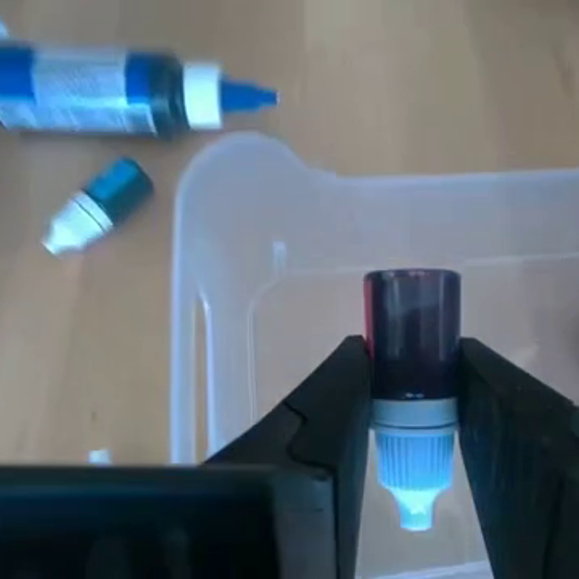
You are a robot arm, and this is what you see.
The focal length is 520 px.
the white cap at (81,222) length (centimetres) = 2.6
the white cap at (81,222) range from camera (centimetres) = 20.6
